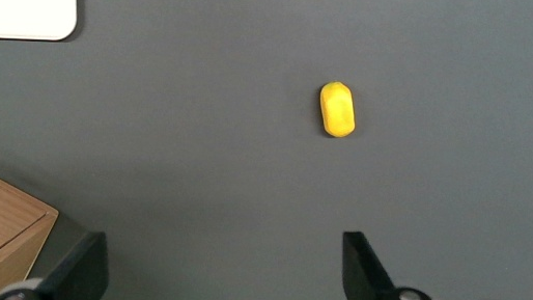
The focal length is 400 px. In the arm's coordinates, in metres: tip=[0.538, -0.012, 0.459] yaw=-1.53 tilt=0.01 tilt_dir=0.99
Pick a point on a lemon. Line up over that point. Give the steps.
Lemon: pixel (337, 110)
Spot straight below the gripper: (244, 99)
Error right in the picture ~ 0.136 m
Error up in the picture ~ -0.013 m
Picture right, in the arm's axes = (cos(yaw), sin(yaw)) = (cos(-1.53), sin(-1.53)) = (0.041, -0.999)
Picture up, in the arm's axes = (-sin(yaw), cos(yaw)) = (0.999, 0.041)
Move = error right * picture right + error up * picture up = 0.136 * (0.041, -0.999) + (-0.013) * (0.999, 0.041) = (-0.007, -0.136) m
New position = tip + move = (0.538, -0.012) + (-0.007, -0.136) = (0.531, -0.148) m
Length of the move = sqrt((-0.007)**2 + (-0.136)**2) = 0.136 m
Lined up before moving (within 0.02 m)? 0.136 >= 0.02, so no
